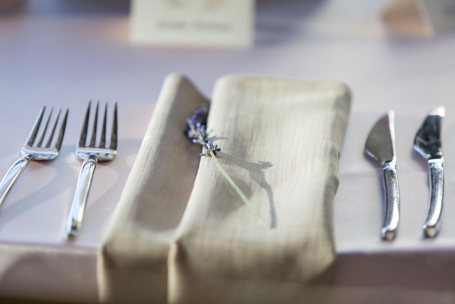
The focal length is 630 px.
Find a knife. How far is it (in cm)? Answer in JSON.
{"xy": [435, 162], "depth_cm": 40.0}
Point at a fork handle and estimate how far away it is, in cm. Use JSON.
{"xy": [81, 195], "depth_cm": 36.9}
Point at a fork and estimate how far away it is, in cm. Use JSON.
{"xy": [89, 165], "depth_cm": 39.2}
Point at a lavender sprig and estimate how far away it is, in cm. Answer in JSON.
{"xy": [212, 151], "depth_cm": 37.9}
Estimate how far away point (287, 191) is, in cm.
36.1
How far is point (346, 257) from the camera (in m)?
0.343
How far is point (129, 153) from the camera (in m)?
0.420
